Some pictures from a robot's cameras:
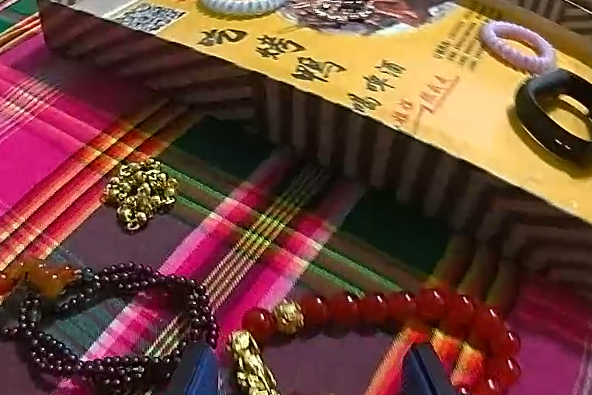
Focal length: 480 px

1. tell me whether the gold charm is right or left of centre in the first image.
left
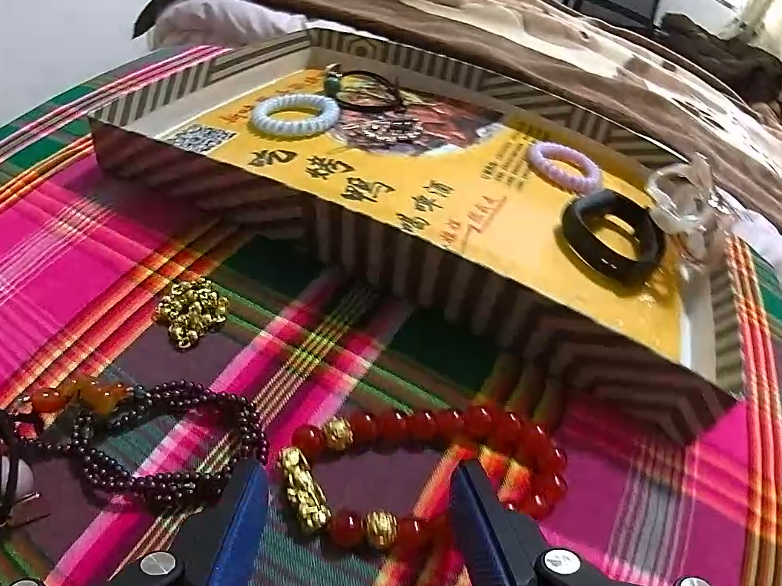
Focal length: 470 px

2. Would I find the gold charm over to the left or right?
left
